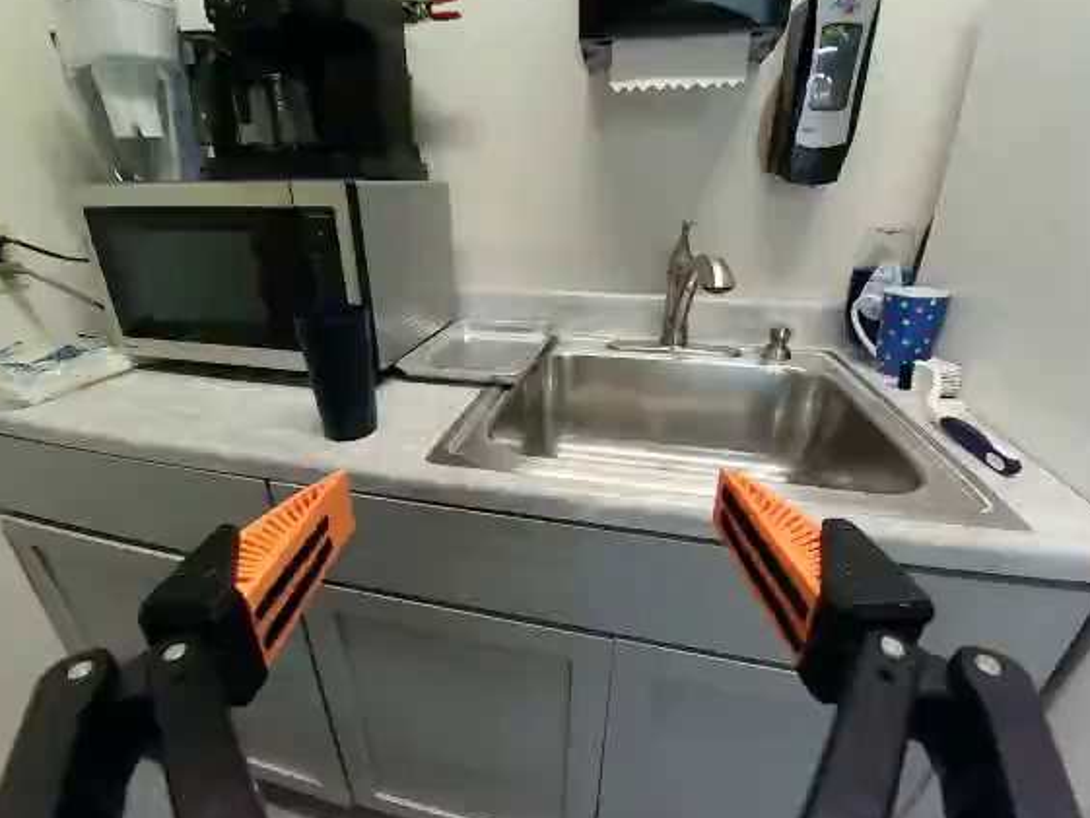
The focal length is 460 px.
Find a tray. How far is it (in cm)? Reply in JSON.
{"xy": [475, 350], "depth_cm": 94.8}
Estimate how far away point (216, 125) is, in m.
0.747
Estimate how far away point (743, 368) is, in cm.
87.5
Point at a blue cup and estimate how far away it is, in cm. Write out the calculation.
Position in the image: (914, 309)
Edge pixels: (906, 362), (918, 285)
Size in the image = √((918 - 906)² + (362 - 285)²) = 78 px
True size ≈ 12.7 cm
Depth = focal length · true size / size in the image = 460 · 12.7 / 78 = 74.9 cm
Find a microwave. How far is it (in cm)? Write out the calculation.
Position in the image: (210, 267)
Edge pixels: (269, 181), (269, 368)
Size in the image = 368 - 181 = 187 px
True size ≈ 29.2 cm
Depth = focal length · true size / size in the image = 460 · 29.2 / 187 = 71.8 cm
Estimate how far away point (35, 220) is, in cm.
80.9
